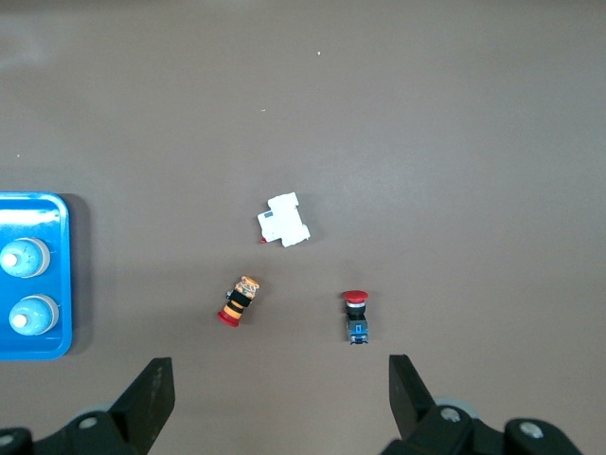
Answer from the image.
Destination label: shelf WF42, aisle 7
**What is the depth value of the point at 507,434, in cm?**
Around 9.7 cm.

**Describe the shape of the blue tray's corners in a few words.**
Rounded corners

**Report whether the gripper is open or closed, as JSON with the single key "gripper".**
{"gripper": "open"}

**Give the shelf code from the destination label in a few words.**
Shelf WF42

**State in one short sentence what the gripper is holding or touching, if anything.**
The gripper isn't holding or touching anything.

